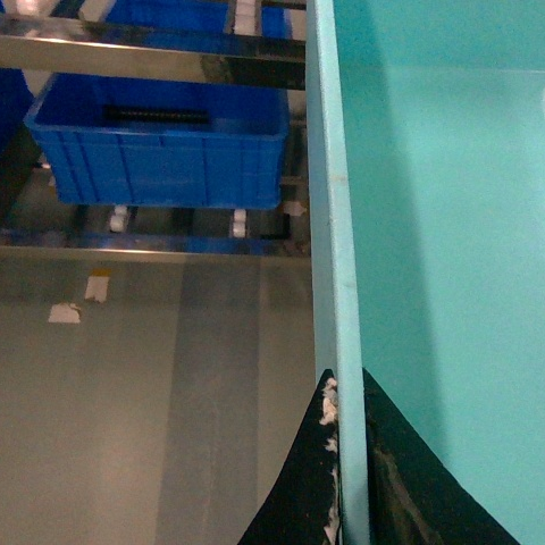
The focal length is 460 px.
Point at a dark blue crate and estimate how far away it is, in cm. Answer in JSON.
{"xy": [223, 164], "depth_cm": 79.6}
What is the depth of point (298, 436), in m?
0.07
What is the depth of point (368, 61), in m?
0.22
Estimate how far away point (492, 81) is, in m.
0.23
